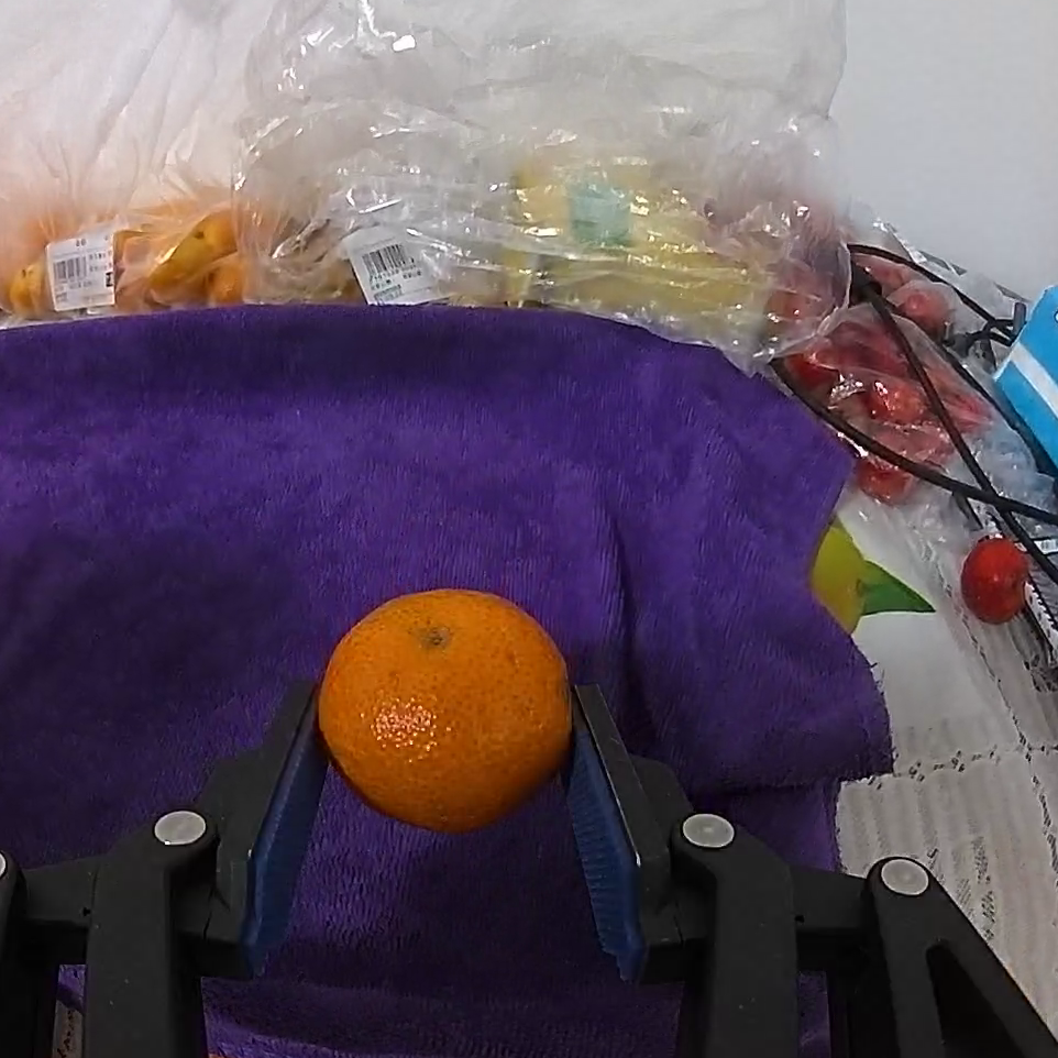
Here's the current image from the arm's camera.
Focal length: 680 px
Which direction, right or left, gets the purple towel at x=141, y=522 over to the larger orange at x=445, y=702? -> Right
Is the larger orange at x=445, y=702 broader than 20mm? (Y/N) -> Y
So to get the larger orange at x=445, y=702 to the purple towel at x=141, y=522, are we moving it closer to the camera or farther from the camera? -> Farther
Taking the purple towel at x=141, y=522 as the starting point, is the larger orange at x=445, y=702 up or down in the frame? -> Down
